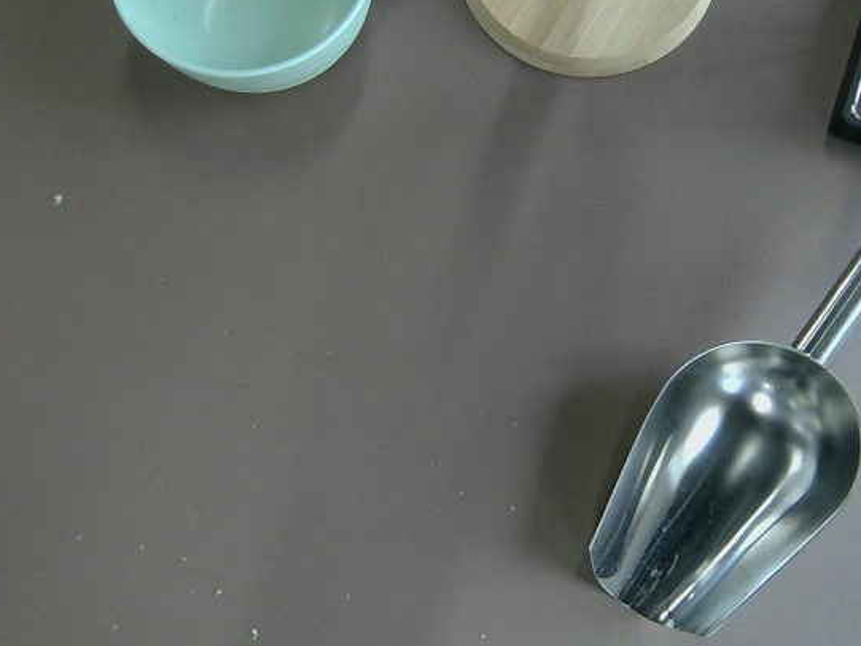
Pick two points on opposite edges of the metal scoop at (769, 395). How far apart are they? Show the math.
True size ≈ 8.6 cm
Edges: (721, 347), (853, 479)
Size in pixels = √((853 - 721)² + (479 - 347)²) = 187 px
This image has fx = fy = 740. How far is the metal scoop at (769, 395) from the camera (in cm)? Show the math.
Depth = focal length · true size / size in pixels = 740 · 8.6 / 187 = 34.0 cm
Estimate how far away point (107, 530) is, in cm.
37.4
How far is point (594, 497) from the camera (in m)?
0.38
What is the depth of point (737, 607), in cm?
35.8
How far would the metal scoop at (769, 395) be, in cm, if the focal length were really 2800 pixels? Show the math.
Depth = focal length · true size / size in pixels = 2800 · 8.6 / 187 = 128.8 cm
